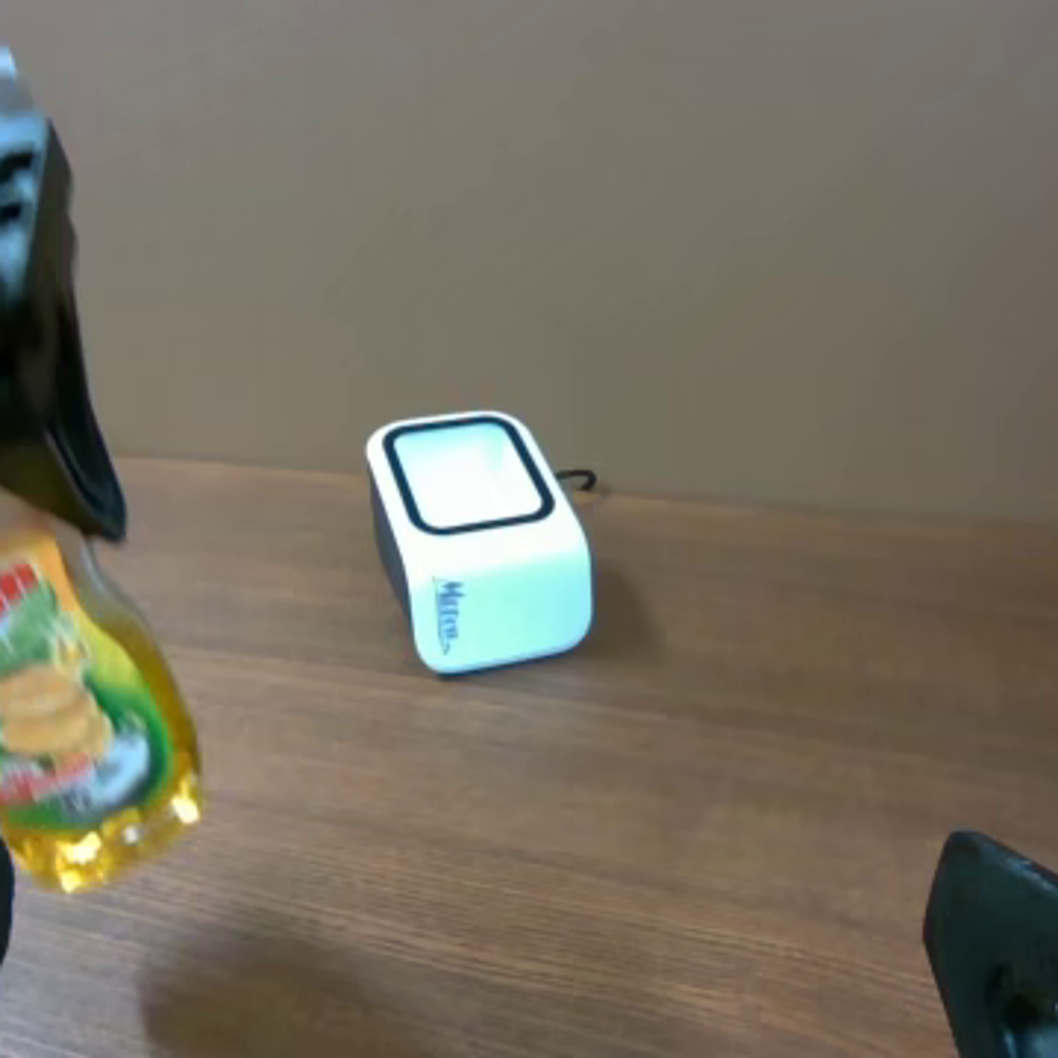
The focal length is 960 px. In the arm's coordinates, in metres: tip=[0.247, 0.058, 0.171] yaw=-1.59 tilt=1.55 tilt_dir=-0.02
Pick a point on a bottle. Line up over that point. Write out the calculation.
Bottle: pixel (13, 642)
Going straight down, the gripper lands: below the image
Gap right in the image: about -0.108 m
Gap up in the image: about 0.116 m
Image right, in the arm's axes = (cos(yaw), sin(yaw)) = (cos(-1.59), sin(-1.59)) = (-0.019, -1.000)
Image up, in the arm's axes = (-sin(yaw), cos(yaw)) = (1.000, -0.019)
Move = gap right * image right + gap up * image up = -0.108 * (-0.019, -1.000) + 0.116 * (1.000, -0.019) = (0.118, 0.106) m
Goal = tip + move = (0.247, 0.058) + (0.118, 0.106) = (0.365, 0.164) m
Length of the move = sqrt(0.118^2 + 0.106^2) = 0.159 m
Lined up before moving (within 0.02 m)? 0.159 >= 0.02, so no
